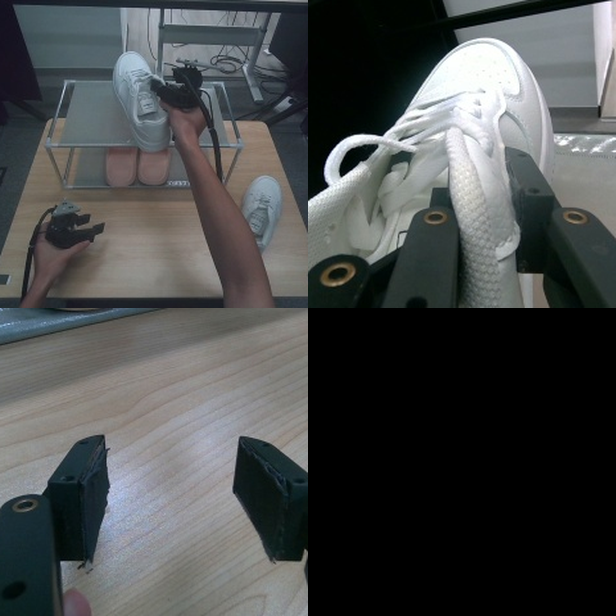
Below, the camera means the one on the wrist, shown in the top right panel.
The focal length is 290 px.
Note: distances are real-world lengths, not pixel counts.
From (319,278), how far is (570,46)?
159.8 cm

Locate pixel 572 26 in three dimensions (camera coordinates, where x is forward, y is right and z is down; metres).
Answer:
(1.370, 0.534, -0.610)

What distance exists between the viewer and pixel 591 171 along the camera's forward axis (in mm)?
258

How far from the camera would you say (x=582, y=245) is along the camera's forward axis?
0.063 metres

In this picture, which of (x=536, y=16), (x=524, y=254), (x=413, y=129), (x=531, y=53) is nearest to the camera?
(x=524, y=254)

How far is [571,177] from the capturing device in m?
0.261

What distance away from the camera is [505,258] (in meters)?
0.074

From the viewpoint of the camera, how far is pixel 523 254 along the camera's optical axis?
0.266 ft

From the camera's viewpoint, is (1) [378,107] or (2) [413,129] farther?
(1) [378,107]

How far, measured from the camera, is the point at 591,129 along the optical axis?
1.564 meters

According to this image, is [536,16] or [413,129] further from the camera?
[536,16]

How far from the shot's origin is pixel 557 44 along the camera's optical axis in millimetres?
1456

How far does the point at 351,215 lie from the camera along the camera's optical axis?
0.105 metres

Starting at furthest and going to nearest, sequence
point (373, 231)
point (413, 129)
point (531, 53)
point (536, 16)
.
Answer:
1. point (531, 53)
2. point (536, 16)
3. point (413, 129)
4. point (373, 231)

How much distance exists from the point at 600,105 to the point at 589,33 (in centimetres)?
43.2

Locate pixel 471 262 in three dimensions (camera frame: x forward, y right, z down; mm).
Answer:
(72, 2, 27)

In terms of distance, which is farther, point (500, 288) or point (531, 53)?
point (531, 53)

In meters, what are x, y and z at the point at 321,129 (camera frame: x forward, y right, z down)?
(1.126, -0.549, -0.099)

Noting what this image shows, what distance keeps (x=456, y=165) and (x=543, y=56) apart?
5.221 ft

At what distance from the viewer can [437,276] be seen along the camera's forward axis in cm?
5.6

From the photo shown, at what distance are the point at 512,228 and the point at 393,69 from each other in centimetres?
141.8

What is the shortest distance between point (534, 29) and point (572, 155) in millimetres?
1358

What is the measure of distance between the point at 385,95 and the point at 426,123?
1313 mm
